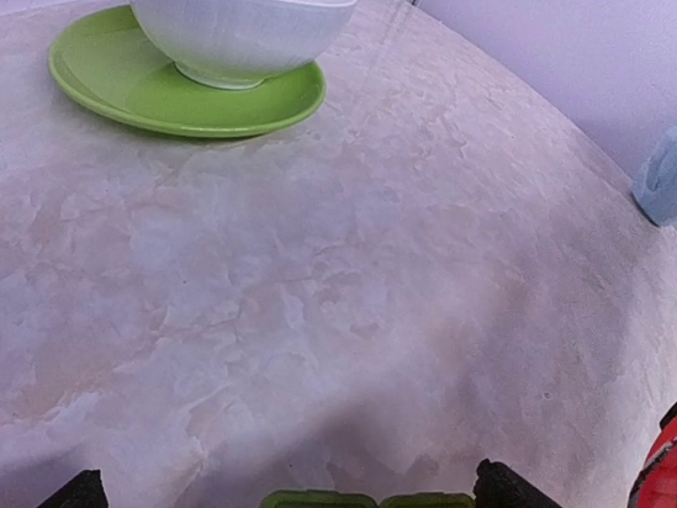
Prompt: Determine whether the gripper lies to the right or left of the plate at <105, 64> in image coordinates.
Response: right

Prompt: Would reaching the bowl at <231, 36> require the gripper fingertips to move farther than 400 millimeters in a straight line? (Y/N)
Response: N

